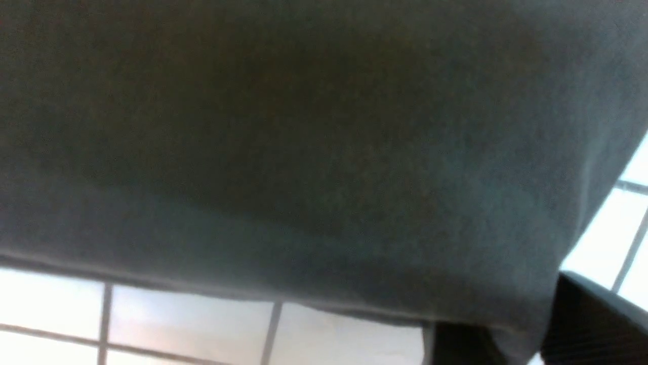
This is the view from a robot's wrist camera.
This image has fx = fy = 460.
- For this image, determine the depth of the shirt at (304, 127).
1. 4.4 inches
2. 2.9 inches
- 1
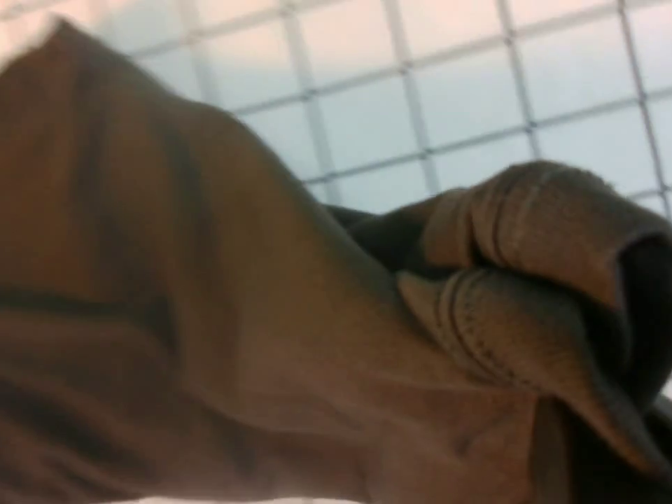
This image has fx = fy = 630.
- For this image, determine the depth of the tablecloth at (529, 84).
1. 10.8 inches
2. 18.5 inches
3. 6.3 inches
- 1
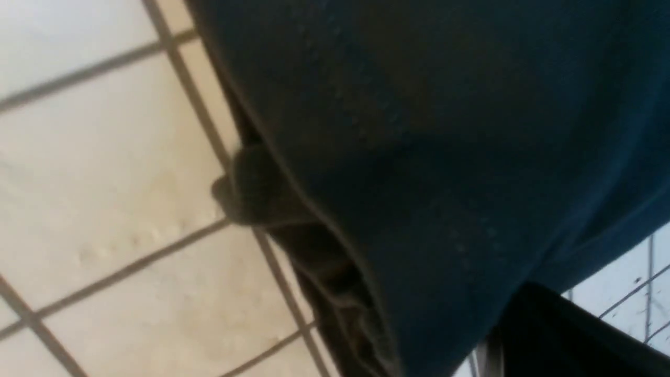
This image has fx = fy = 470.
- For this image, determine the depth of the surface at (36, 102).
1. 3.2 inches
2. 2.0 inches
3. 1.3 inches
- 1
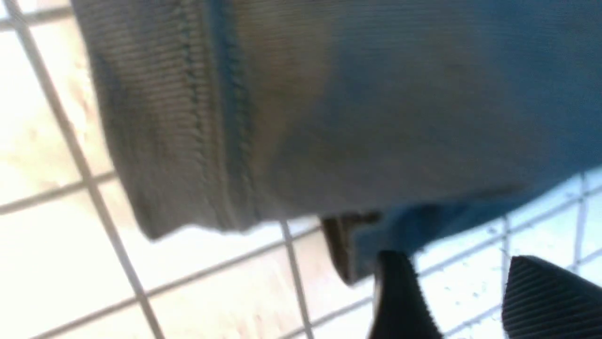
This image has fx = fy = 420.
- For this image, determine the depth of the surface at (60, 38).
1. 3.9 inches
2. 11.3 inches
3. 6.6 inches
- 1
